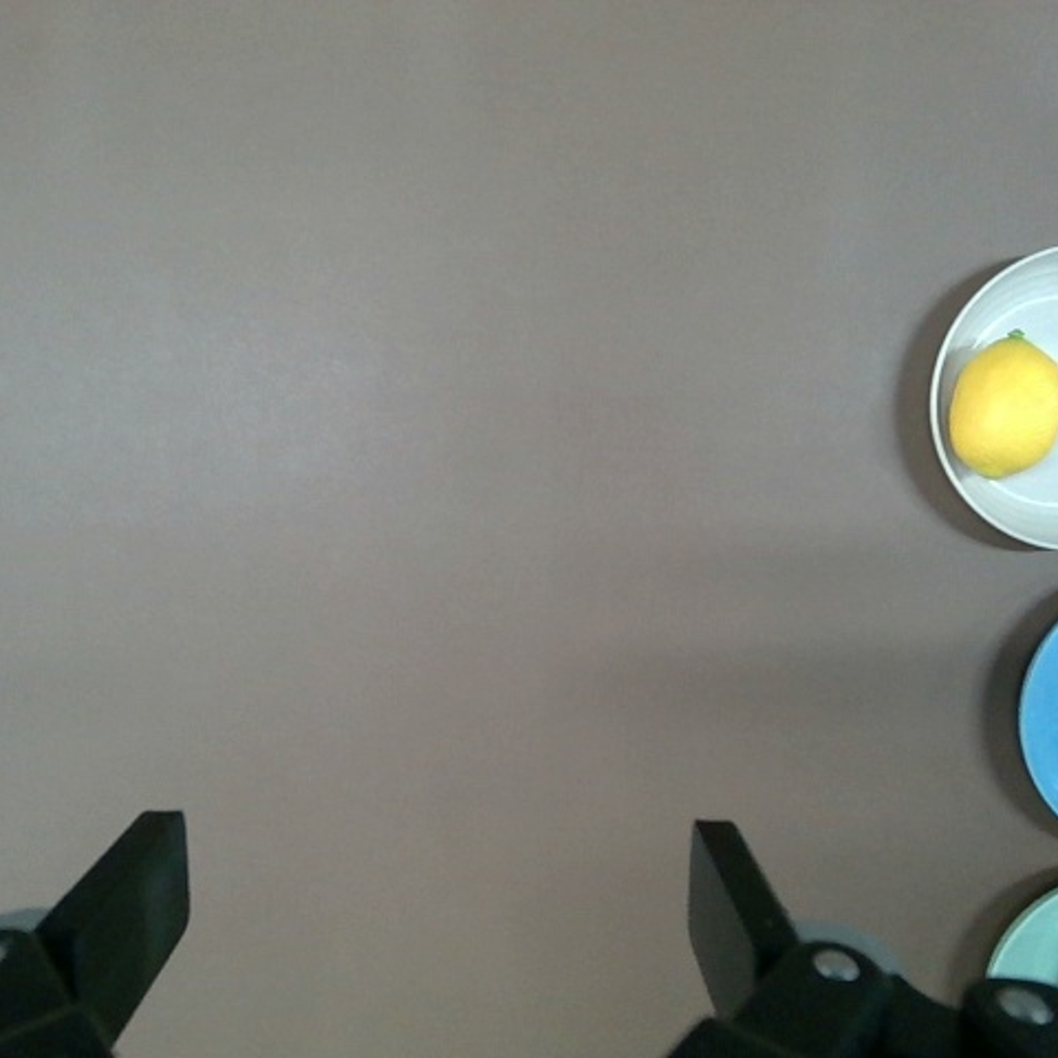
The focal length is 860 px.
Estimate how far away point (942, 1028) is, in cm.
10.0
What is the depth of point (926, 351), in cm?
57.2
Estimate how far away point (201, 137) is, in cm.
56.9
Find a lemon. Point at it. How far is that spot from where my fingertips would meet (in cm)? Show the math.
Where the fingertips would meet: at (440, 861), depth ≈ 16.4 cm
Lemon: at (1008, 397), depth ≈ 50.7 cm
Ahead = object depth − fingertip depth = 50.7 − 16.4 = 34.3 cm
Right of the fingertips ≈ 31.8 cm
Down from the fingertips ≈ -14.6 cm
Straight-line distance = √(ahead² + right² + down²) = √(34.3² + 31.8² + (-14.6)²) = 49.0 cm
